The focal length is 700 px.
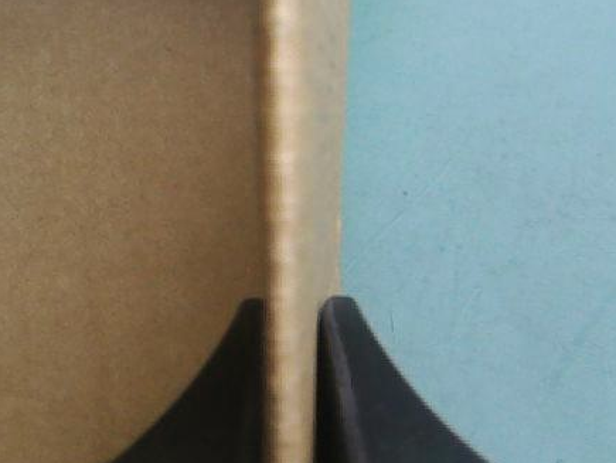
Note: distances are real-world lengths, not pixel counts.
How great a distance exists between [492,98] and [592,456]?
0.484ft

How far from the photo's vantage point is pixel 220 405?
0.280 feet

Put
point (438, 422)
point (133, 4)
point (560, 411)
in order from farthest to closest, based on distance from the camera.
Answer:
point (560, 411) > point (133, 4) > point (438, 422)

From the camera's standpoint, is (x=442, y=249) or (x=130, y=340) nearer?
(x=130, y=340)

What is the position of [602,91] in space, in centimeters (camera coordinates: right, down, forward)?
(13.1, -6.3, 31.2)

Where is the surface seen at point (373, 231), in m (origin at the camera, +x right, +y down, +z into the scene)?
(0.027, 0.000, 0.290)

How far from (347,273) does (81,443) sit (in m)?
0.13

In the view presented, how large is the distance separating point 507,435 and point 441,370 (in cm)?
3.2

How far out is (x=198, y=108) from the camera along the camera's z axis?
6.34 inches

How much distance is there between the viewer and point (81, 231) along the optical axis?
170 millimetres

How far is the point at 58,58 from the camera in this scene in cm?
16.3

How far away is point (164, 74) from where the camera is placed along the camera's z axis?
0.16 meters

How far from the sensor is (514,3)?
32.5 cm

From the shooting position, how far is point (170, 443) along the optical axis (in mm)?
77

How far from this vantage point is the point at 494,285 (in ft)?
0.94

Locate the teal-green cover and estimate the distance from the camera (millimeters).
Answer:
[544,140], 305 millimeters

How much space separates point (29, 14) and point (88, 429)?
0.340ft

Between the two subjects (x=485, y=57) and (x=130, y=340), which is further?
(x=485, y=57)
